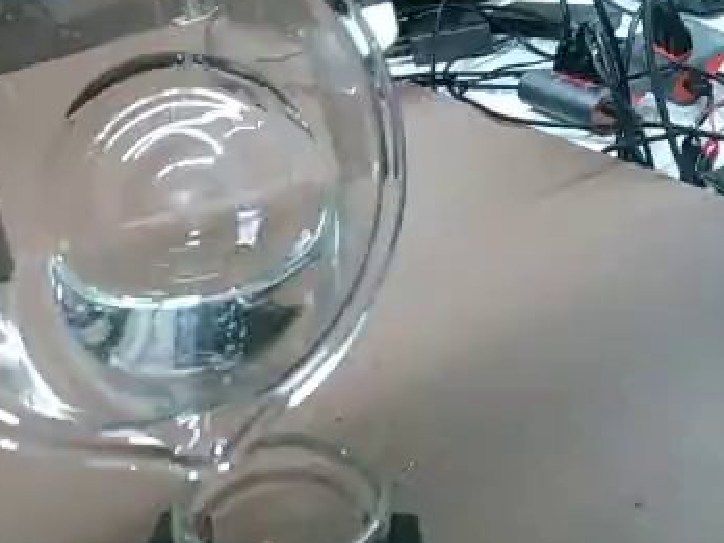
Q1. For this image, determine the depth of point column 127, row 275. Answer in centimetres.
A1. ~19.0 centimetres.

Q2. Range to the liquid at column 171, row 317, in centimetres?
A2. ~18.7 centimetres.

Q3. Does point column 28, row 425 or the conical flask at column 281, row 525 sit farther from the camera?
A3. Point column 28, row 425.

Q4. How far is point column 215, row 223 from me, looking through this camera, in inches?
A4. ~7.6 inches.

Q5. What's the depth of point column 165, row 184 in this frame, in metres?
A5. ~0.194 metres.

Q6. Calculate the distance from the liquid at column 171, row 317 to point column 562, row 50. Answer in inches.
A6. ~22.8 inches.

